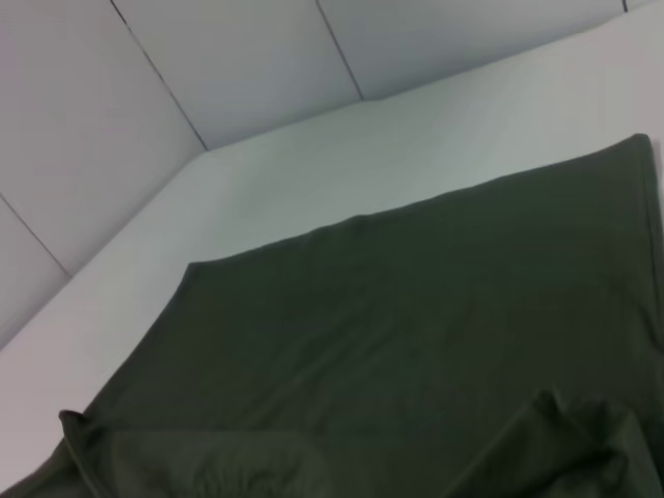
How far is pixel column 254, row 42 from where the picture was taken?
Along the camera's viewing axis, pixel column 254, row 42 is 98.3cm out.
How much is the distance from pixel column 459, row 425 to pixel column 606, row 410?
The distance from pixel column 459, row 425 to pixel column 606, row 410 is 9.5cm.
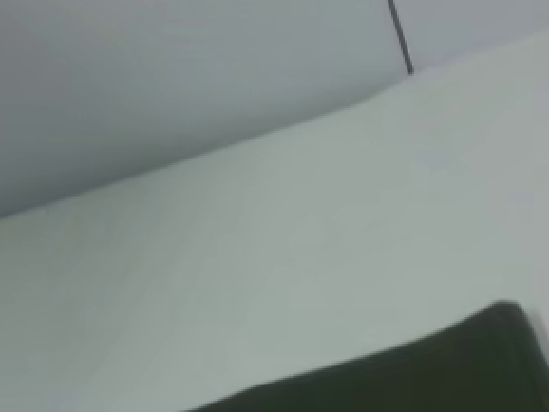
How far is pixel column 130, row 359 from where the picture was taken?
Along the camera's viewing axis, pixel column 130, row 359 is 60.3cm out.
How much is the distance from pixel column 397, row 323 to pixel column 358, row 194?
The distance from pixel column 397, row 323 to pixel column 358, row 194 is 15.3cm.
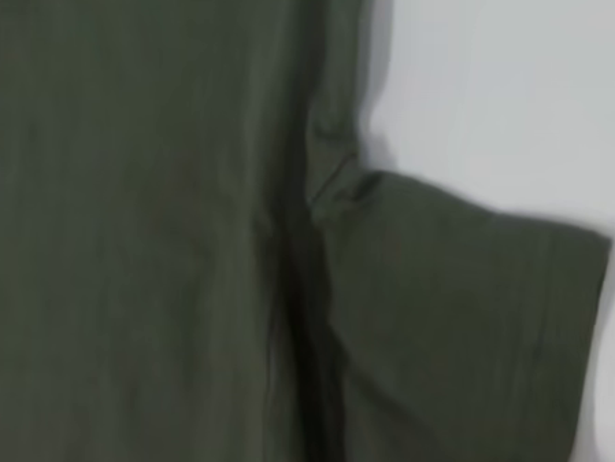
How far is pixel column 218, row 54 from where the picture was taken?
Along the camera's viewing axis, pixel column 218, row 54 is 33.2cm out.
How much is the distance from pixel column 169, row 34 to pixel column 22, row 344?
The distance from pixel column 169, row 34 to pixel column 22, row 344 is 14.3cm.
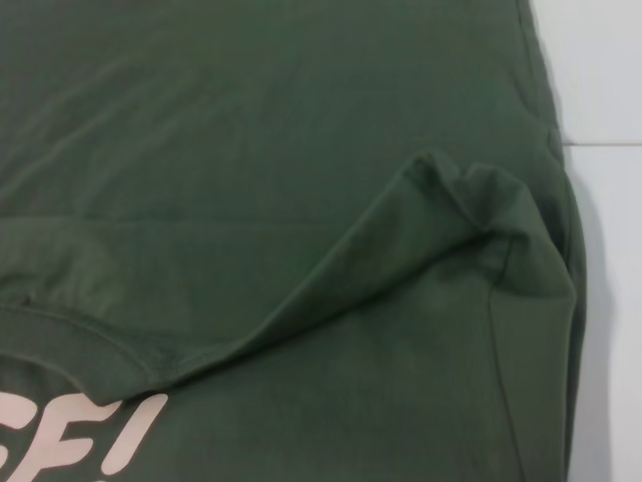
How far is pixel column 18, row 216 from where the picture was taken?
Along the camera's viewing axis, pixel column 18, row 216 is 31.8cm out.
How much is the distance from pixel column 485, row 365 to pixel column 279, row 465?
The distance from pixel column 485, row 365 to pixel column 279, row 465 is 7.9cm.
